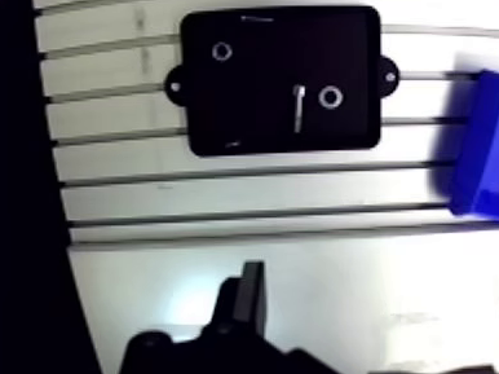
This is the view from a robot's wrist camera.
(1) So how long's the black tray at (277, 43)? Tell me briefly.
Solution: close to 9.5 inches
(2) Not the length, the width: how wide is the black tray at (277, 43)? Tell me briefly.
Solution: Approximately 6.0 inches.
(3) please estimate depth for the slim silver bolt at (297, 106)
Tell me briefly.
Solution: Approximately 19.7 inches.
